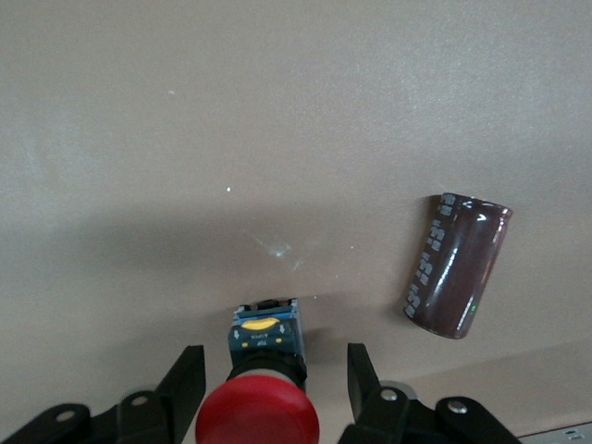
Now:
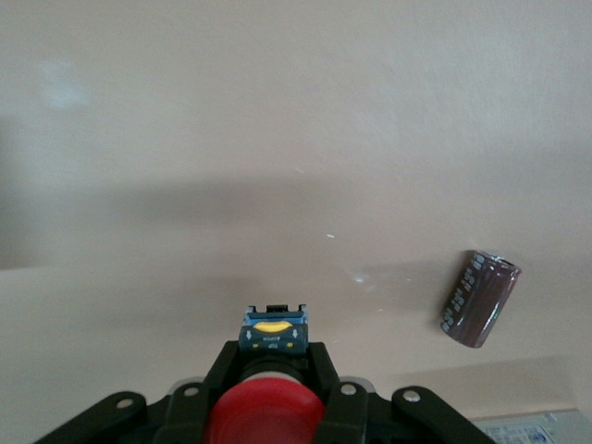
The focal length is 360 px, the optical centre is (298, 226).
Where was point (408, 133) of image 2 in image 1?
[325, 24]
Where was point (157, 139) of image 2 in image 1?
out of view
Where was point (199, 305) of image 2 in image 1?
[45, 313]
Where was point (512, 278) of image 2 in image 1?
[501, 223]
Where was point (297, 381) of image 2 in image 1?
on the gripper
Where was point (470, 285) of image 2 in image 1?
[439, 242]
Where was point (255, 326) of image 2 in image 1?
moved
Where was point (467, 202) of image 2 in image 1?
[422, 122]
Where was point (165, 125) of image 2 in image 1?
out of view
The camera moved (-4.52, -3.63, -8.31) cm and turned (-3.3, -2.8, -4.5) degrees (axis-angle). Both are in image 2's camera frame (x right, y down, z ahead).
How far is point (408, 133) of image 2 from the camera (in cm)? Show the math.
Match in image 1: (325, 24)
Lens distortion: small
With the camera's turn undone = (325, 24) rotated by (3.3, 2.8, 4.5) degrees = (361, -2)
Parallax in y = -2 − 133 = -135 px
Pixels from centre = -2 − 226 = -228 px
Depth = (focal length × move down − pixels from centre × move ahead) / parallax = (360 × (-3.63) − (-228) × (-8.31)) / (-135) = (-1306.8 − 1894.68) / (-135) = -3201.48 / (-135) = 23.7 cm
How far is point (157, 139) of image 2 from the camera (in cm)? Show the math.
Match in image 1: out of view, so can't triangulate
Estimated depth ≈ 24.2 cm
